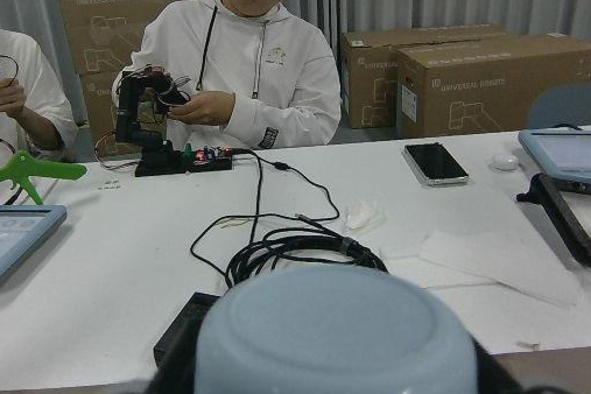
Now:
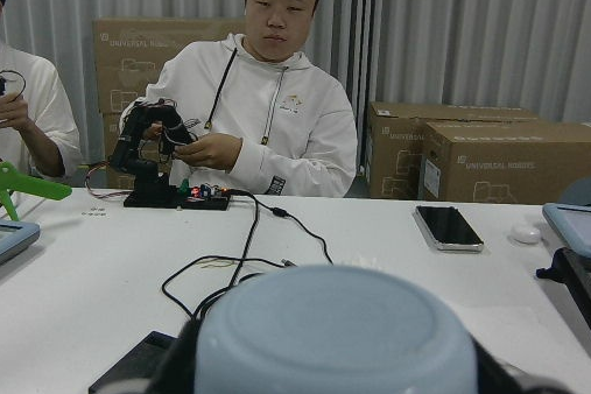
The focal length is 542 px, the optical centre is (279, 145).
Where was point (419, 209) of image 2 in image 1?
[407, 148]
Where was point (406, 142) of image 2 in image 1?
[381, 70]
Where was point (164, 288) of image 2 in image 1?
[193, 251]
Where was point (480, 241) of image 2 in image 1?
[465, 174]
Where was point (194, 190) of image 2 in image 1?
[198, 154]
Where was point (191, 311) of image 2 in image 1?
[223, 270]
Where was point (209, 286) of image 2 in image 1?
[232, 244]
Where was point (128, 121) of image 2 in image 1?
[122, 93]
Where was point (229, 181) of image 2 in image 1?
[226, 137]
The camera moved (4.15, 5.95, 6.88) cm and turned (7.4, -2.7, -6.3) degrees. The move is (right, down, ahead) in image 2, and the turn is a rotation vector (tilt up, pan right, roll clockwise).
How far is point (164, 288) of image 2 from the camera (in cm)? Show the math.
Match in image 1: (193, 251)
Lens distortion: small
With the camera's turn undone = (193, 251) rotated by (-7.4, 2.7, 6.3) degrees = (201, 316)
Shift in x = 201 - 164 = 37 px
Pixels from centre = 201 - 279 = -78 px
Depth = (focal length * move right - pixels from centre * move ahead) / shift = (542 * 4.15 - (-78) * 6.88) / 37 = (2249.3 - (-536.64)) / 37 = 2785.94 / 37 = 75.3 cm
